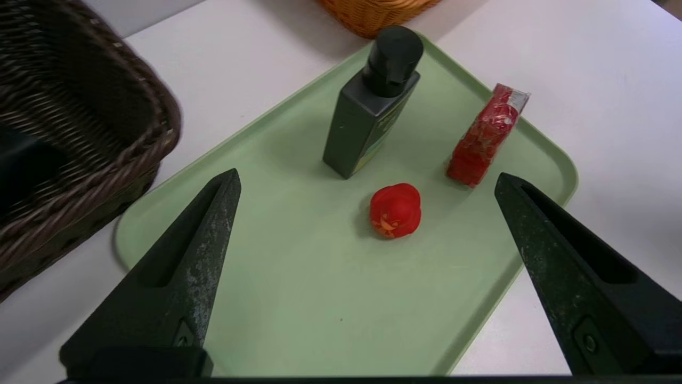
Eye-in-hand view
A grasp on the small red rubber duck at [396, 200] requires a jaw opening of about 4.4cm.
